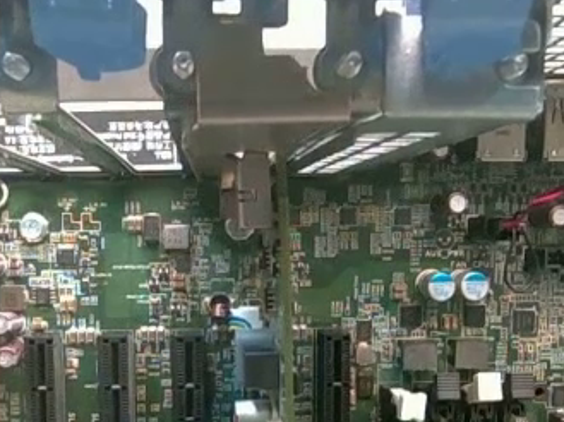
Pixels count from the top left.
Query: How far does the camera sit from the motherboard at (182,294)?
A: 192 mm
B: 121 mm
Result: A
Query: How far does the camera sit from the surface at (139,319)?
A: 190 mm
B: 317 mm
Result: A
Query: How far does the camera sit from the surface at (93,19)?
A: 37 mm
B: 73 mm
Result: B
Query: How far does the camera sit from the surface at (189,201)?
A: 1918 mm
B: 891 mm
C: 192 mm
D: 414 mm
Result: C
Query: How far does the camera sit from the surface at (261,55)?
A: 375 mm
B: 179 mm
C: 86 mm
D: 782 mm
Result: C
